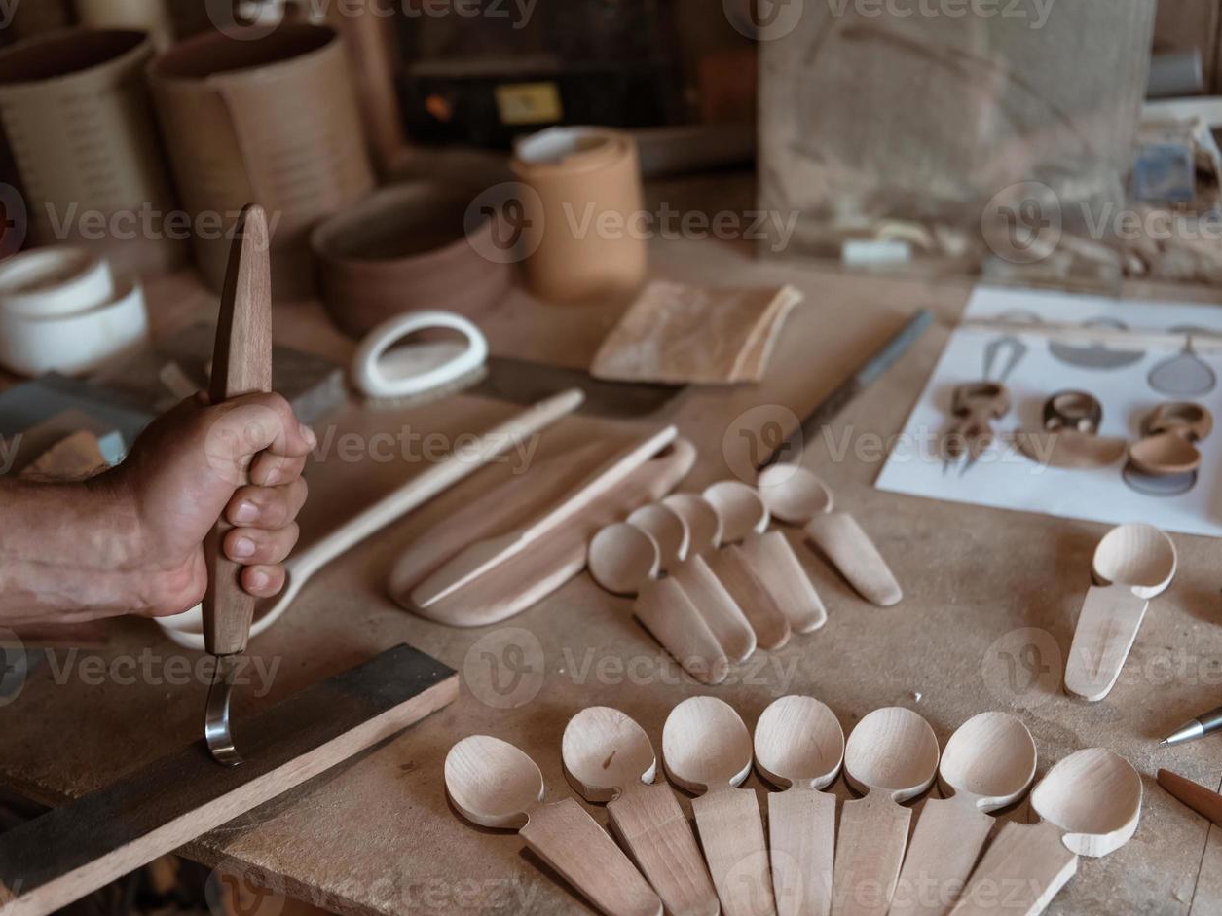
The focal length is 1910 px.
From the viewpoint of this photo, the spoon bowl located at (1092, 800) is 76 cm away.
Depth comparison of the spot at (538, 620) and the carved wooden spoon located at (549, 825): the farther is the spot at (538, 620).
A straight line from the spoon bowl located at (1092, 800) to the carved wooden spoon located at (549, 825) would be 22 cm long.
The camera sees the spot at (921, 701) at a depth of 82 cm.
